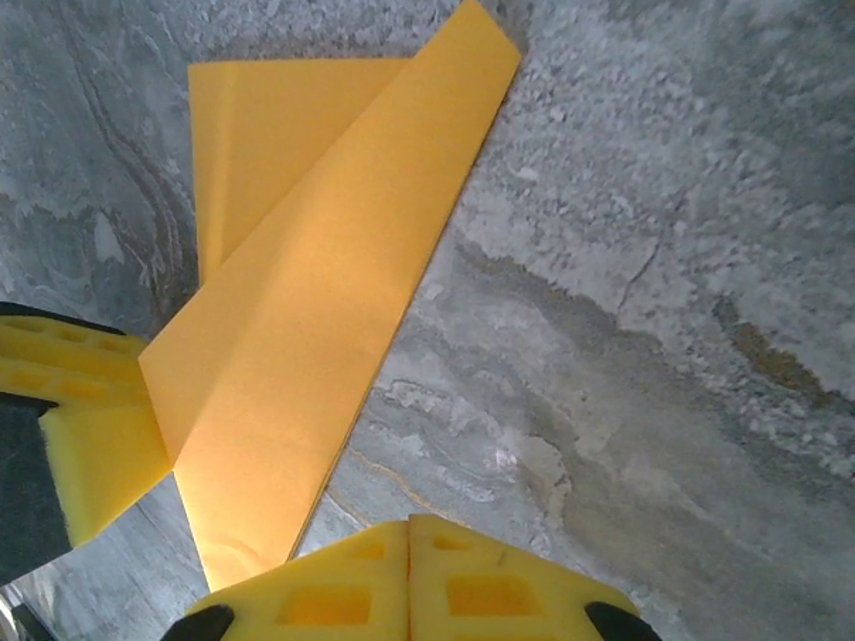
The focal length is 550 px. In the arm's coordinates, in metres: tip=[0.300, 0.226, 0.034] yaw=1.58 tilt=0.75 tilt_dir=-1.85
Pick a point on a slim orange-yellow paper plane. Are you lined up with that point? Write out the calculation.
Slim orange-yellow paper plane: at (334, 162)
Going straight down, the gripper lands at: (476, 498)
Offset right in the picture ~ -0.024 m
Offset up in the picture ~ 0.064 m
Picture right, in the arm's axes = (cos(yaw), sin(yaw)) = (cos(1.58), sin(1.58)) = (-0.009, 1.000)
Picture up, in the arm's axes = (-sin(yaw), cos(yaw)) = (-1.000, -0.009)
Move = offset right * picture right + offset up * picture up = -0.024 * (-0.009, 1.000) + 0.064 * (-1.000, -0.009) = (-0.064, -0.025) m
Goal = tip + move = (0.300, 0.226) + (-0.064, -0.025) = (0.236, 0.201) m
Distance to move = sqrt((-0.064)**2 + (-0.025)**2) = 0.069 m
Lined up (within 0.02 m)? 0.069 >= 0.02, so no
